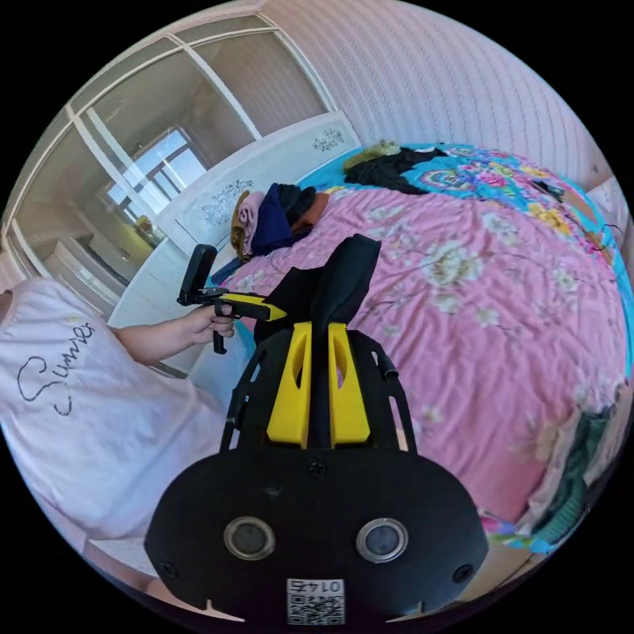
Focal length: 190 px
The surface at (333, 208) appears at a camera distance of six hundred ninety-eight millimetres.
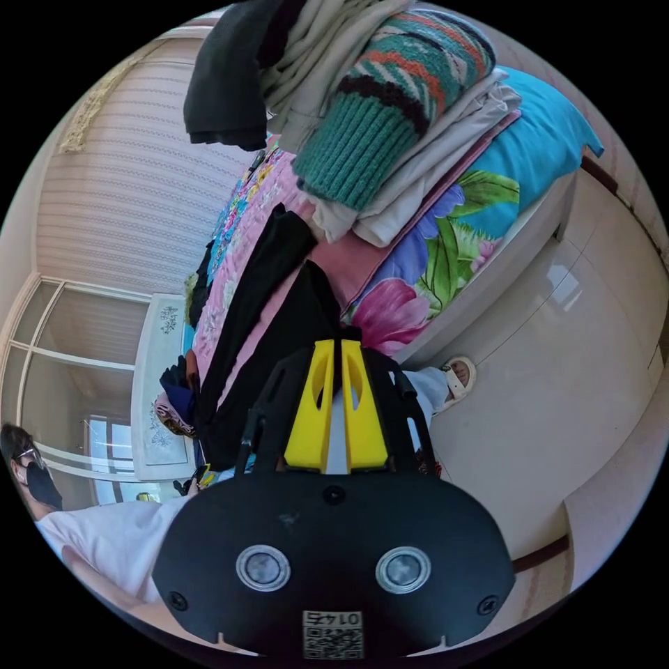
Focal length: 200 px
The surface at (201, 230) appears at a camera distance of one thousand three hundred seventy-six millimetres.
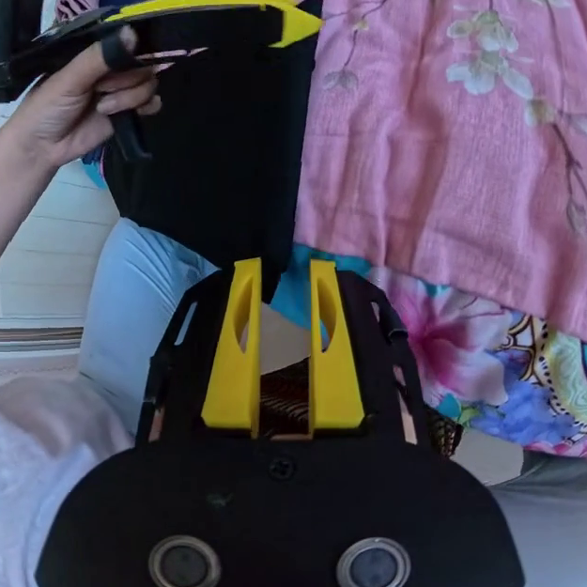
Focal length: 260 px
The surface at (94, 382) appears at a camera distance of two hundred twenty-one millimetres.
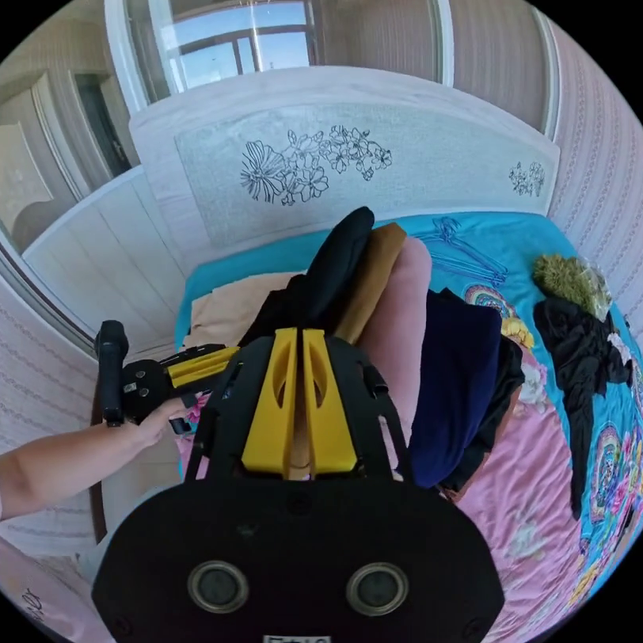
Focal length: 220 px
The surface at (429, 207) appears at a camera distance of six hundred twelve millimetres.
